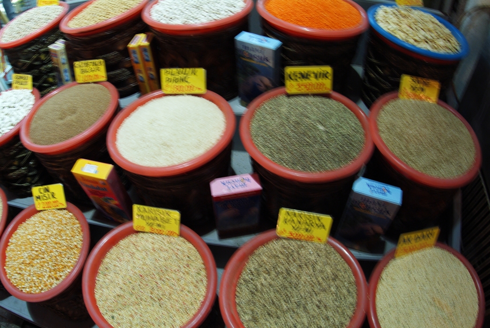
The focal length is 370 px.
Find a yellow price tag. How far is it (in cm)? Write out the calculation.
Location: (304, 225)
Edges: (277, 221), (330, 229)
Size in pixels = sqrt((330 - 277)**2 + (229 - 221)**2) = 54 px
True size ~ 11.6 cm
Distance from the camera = focal length * true size / size in pixels = 370 * 11.6 / 54 = 79.5 cm
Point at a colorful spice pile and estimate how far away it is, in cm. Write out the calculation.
Location: (307, 132)
Edges: (251, 124), (363, 141)
Size in pixels = sqrt((363 - 251)**2 + (141 - 124)**2) = 113 px
True size ~ 26.4 cm
Distance from the camera = focal length * true size / size in pixels = 370 * 26.4 / 113 = 86.4 cm
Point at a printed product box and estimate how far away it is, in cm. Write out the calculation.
Location: (368, 214)
Edges: (353, 248), (383, 183)
Size in pixels = sqrt((383 - 353)**2 + (248 - 183)**2) = 72 px
True size ~ 15.3 cm
Distance from the camera = focal length * true size / size in pixels = 370 * 15.3 / 72 = 78.6 cm
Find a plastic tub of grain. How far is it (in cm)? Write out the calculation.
Location: (421, 158)
Edges: (412, 100), (433, 225)
Size in pixels = sqrt((433 - 412)**2 + (225 - 100)**2) = 127 px
True size ~ 28.6 cm
Distance from the camera = focal length * true size / size in pixels = 370 * 28.6 / 127 = 83.3 cm
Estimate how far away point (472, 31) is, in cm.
100.8
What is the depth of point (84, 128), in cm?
94.4
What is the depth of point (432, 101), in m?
0.923
